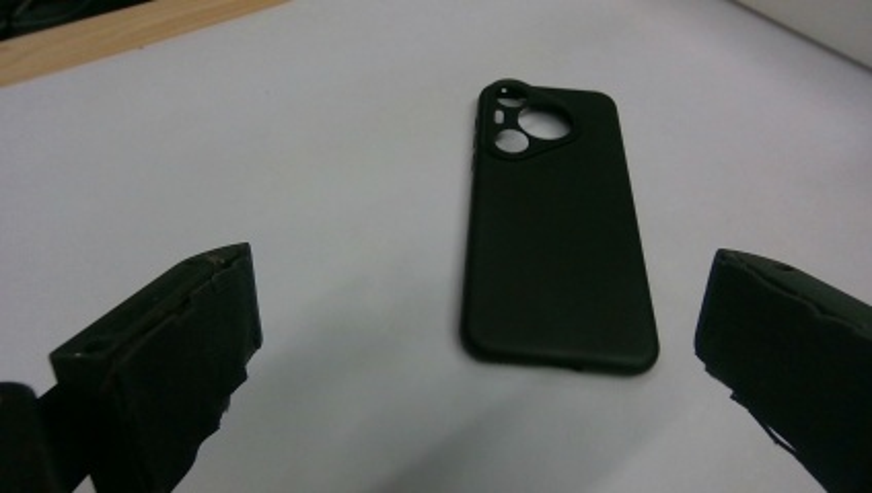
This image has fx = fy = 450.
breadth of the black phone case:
77 millimeters
